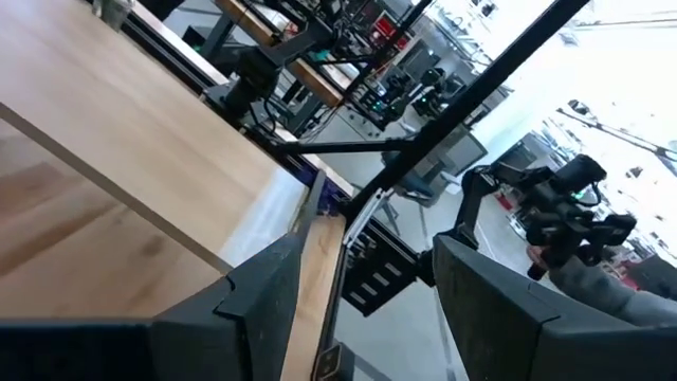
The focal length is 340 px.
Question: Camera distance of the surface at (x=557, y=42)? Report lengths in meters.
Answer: approximately 4.632 m

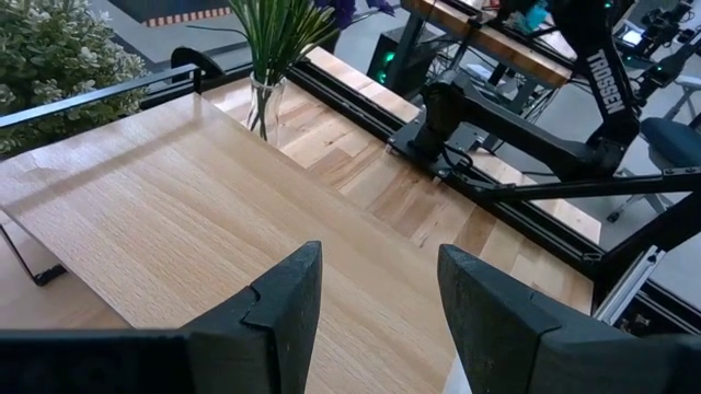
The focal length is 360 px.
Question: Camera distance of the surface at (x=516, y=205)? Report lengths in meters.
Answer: approximately 0.640 m

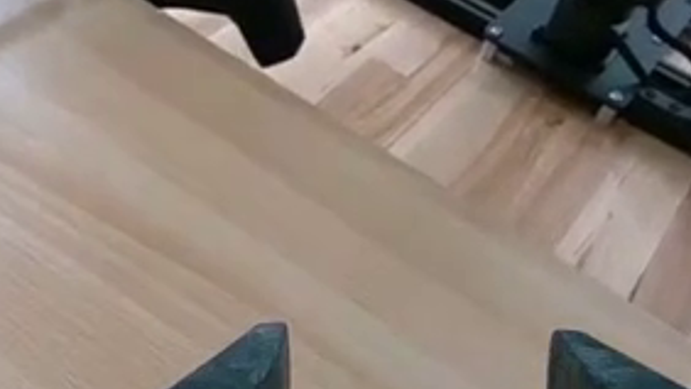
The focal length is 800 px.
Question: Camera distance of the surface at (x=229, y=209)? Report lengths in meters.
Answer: approximately 0.305 m

